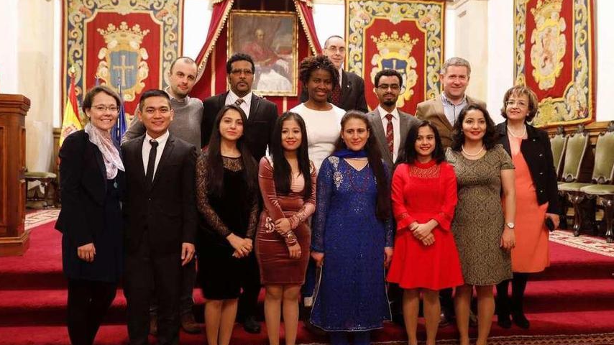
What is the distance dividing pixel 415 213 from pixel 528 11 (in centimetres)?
560

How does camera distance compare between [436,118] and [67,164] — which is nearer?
[67,164]

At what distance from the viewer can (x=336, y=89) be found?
3.50 metres

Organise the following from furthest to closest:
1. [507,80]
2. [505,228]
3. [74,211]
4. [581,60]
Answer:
[507,80], [581,60], [505,228], [74,211]

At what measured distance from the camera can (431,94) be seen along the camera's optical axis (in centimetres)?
861

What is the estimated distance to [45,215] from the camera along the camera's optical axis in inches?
259

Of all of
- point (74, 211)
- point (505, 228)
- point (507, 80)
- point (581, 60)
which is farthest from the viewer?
point (507, 80)

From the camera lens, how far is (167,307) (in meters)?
2.55

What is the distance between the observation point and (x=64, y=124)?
24.1ft

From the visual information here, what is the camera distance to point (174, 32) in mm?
8238

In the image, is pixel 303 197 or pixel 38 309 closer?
pixel 303 197

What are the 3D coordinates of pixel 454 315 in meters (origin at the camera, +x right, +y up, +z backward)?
(0.91, -0.88, -3.25)

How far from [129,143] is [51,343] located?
132 centimetres

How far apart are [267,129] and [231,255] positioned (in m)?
0.88

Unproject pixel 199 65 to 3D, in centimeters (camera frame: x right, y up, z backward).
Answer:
(-160, 159, -787)

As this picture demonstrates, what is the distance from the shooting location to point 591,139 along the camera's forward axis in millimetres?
6087

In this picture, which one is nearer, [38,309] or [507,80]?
[38,309]

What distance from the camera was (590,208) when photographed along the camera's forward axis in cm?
561

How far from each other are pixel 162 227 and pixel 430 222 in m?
1.36

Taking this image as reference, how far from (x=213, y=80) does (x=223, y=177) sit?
5.92 m

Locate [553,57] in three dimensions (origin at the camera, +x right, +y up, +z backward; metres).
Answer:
(3.13, 1.46, -6.68)

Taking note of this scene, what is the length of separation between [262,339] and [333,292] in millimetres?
544

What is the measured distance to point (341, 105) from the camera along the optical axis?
3674 mm
